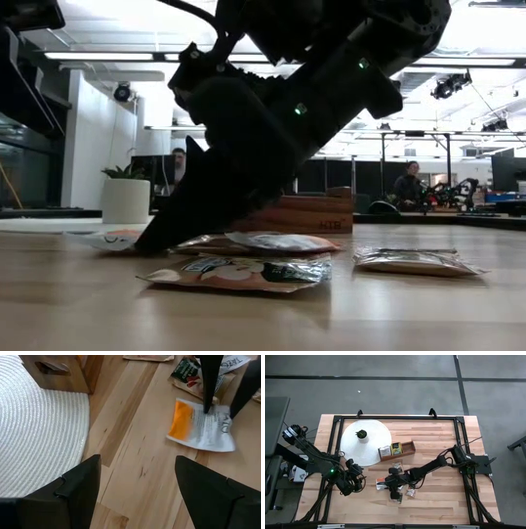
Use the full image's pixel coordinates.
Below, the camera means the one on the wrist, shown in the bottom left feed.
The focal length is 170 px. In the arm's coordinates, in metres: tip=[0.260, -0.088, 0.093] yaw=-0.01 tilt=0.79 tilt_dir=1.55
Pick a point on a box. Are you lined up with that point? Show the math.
Box: at (61, 363)
Going straight down, the gripper lands at: (134, 486)
Gap right in the image ~ -0.084 m
Gap up in the image ~ 0.130 m
Image right, in the arm's axes = (cos(yaw), sin(yaw)) = (cos(-0.01), sin(-0.01)) = (1.000, -0.010)
Image up, in the arm's axes = (-sin(yaw), cos(yaw)) = (0.010, 1.000)
Move = gap right * image right + gap up * image up = -0.084 * (1.000, -0.010) + 0.130 * (0.010, 1.000) = (-0.083, 0.131) m
Goal = tip + move = (0.260, -0.088) + (-0.083, 0.131) = (0.177, 0.043) m
Distance to move = sqrt((-0.083)**2 + 0.131**2) = 0.155 m
Lined up (within 0.02 m)? 0.155 >= 0.02, so no
